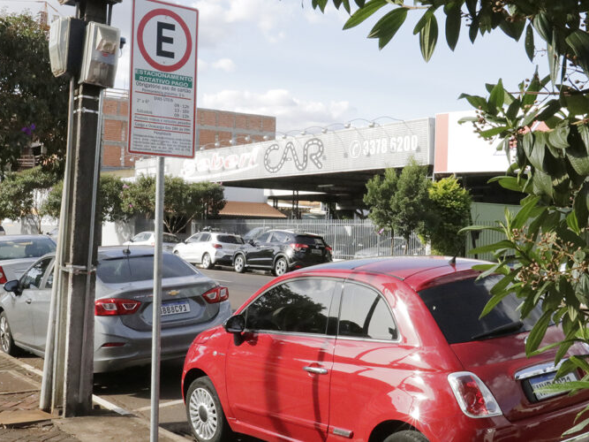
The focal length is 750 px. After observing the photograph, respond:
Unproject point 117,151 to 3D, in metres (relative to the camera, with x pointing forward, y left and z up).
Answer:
(78.15, 18.58, 7.29)

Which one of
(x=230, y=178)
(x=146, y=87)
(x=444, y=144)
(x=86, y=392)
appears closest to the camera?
(x=146, y=87)

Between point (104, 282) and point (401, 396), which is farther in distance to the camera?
point (104, 282)

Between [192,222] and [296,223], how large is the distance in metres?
10.9

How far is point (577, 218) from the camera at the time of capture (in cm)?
180

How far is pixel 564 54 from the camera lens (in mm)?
1782

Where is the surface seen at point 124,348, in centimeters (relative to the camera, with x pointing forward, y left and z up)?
(797, 182, -137)

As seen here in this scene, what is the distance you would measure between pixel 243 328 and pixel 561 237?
13.3ft

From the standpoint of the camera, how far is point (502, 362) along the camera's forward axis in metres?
4.33

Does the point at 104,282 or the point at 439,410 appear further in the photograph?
the point at 104,282

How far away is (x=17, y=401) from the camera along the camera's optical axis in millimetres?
7215

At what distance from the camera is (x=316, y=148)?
33023 mm

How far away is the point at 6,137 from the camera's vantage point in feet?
33.7

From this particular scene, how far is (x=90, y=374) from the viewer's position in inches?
262

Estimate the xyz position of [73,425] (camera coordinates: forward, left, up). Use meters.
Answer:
(6.29, 1.87, -1.73)

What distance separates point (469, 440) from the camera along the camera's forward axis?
4.02 meters

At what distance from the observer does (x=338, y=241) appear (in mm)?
34185

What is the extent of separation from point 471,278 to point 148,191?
41.5 meters

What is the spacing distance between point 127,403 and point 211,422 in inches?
82.9

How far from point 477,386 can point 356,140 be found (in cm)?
2723

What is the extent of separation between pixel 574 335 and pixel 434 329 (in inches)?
101

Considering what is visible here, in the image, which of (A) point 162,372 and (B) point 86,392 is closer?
(B) point 86,392

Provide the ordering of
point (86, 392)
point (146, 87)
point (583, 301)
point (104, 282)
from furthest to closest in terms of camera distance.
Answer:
point (104, 282)
point (86, 392)
point (146, 87)
point (583, 301)
